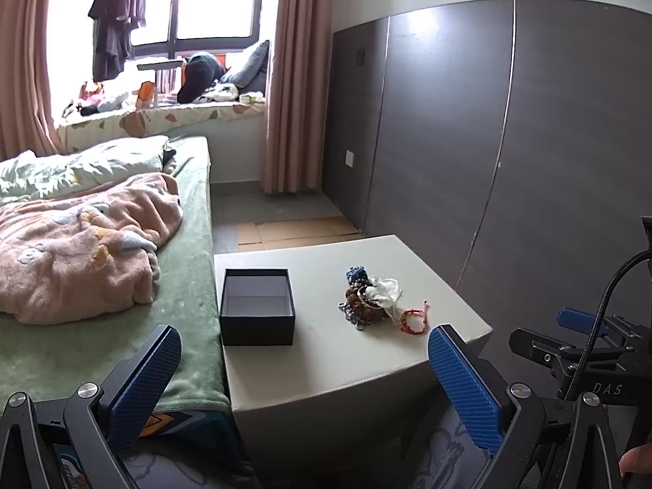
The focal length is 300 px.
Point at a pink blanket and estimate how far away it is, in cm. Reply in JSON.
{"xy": [60, 261], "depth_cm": 40.3}
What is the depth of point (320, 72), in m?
1.684
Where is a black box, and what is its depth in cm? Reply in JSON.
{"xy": [256, 304], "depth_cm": 41.9}
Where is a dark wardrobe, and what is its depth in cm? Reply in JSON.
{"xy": [513, 136], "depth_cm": 65.2}
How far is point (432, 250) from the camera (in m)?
1.078
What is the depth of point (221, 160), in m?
1.927
